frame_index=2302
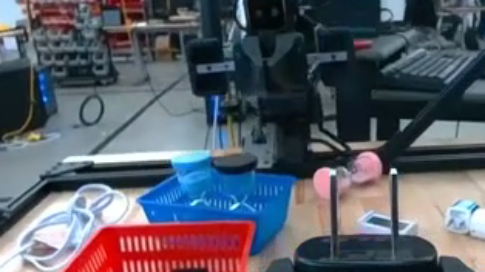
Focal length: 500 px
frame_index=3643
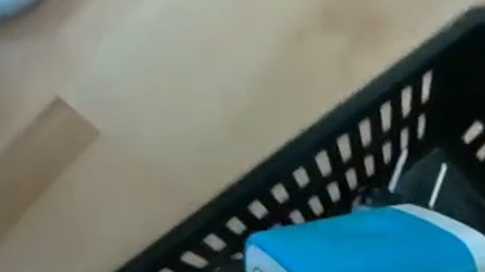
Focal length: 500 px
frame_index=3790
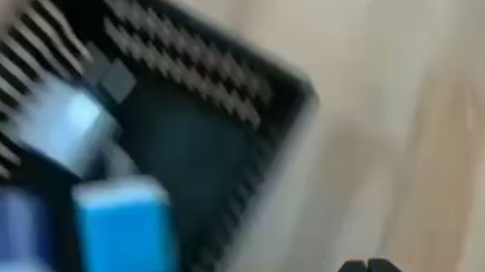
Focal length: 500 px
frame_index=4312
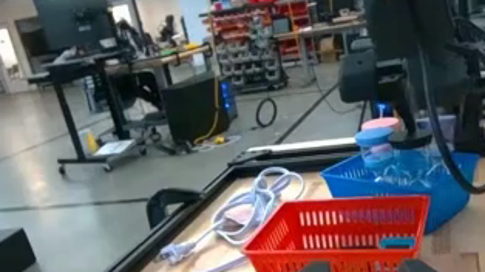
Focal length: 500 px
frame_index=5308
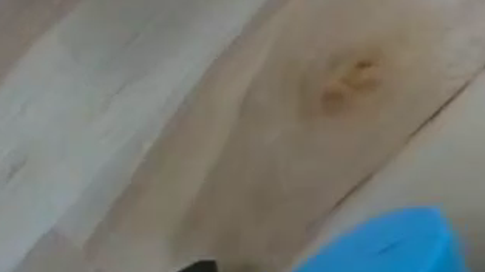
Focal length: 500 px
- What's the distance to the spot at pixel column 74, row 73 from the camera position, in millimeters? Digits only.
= 108
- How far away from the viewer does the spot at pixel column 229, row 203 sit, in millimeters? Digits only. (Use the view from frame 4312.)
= 657
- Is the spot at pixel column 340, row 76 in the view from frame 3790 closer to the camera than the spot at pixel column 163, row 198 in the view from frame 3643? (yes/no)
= No
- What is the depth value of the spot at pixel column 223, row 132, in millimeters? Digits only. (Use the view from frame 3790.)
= 245
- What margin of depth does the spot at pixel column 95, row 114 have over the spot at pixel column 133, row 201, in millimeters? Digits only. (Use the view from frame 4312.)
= 1741
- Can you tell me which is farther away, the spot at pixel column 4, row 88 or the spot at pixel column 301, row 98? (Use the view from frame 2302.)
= spot at pixel column 4, row 88
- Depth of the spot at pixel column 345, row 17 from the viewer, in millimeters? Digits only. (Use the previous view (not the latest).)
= 5077
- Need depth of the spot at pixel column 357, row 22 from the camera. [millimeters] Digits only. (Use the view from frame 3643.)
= 182
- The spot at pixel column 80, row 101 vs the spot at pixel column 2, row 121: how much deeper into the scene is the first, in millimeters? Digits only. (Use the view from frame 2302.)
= 898
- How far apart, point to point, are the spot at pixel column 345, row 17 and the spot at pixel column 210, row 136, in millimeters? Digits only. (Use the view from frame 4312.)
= 1836
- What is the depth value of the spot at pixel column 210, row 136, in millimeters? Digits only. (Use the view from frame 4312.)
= 4606
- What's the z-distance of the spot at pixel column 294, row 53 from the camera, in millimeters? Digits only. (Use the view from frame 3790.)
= 261
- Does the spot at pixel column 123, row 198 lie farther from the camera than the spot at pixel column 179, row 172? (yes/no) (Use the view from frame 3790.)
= No
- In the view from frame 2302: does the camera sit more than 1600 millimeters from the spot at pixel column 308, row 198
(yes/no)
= No
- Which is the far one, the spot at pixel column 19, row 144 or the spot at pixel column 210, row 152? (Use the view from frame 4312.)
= spot at pixel column 19, row 144
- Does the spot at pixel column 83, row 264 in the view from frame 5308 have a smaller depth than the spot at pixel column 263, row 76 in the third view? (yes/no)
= Yes
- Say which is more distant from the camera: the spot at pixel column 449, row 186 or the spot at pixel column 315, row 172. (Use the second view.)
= spot at pixel column 449, row 186
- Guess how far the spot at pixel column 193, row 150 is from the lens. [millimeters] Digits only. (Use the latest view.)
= 105
